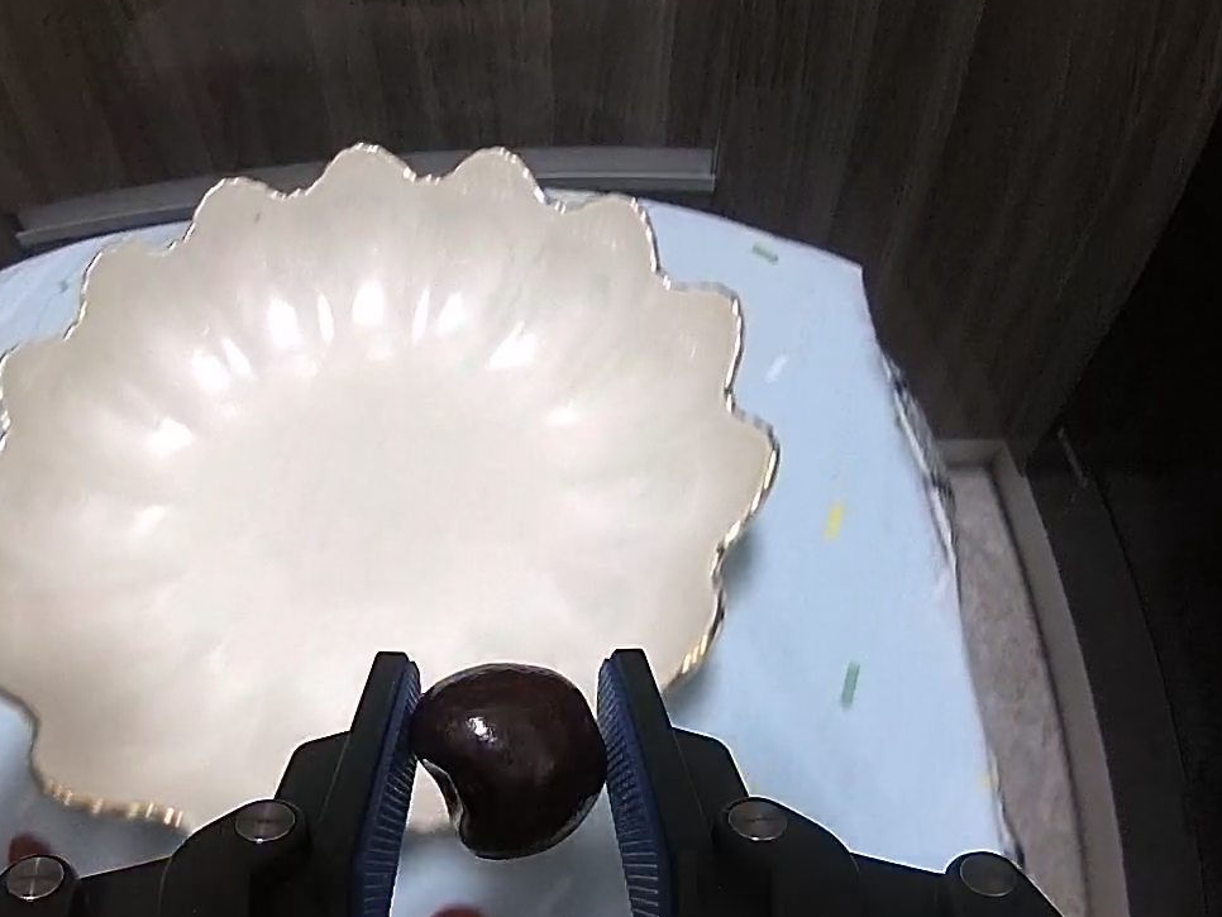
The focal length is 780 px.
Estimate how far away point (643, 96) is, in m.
0.491
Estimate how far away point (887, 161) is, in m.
0.512
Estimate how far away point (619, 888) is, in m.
0.213
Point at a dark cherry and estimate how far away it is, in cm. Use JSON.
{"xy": [512, 749], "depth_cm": 10.4}
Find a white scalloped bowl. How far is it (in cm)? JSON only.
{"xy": [435, 418], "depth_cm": 32.2}
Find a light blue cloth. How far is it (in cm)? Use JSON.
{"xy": [836, 686], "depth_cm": 24.2}
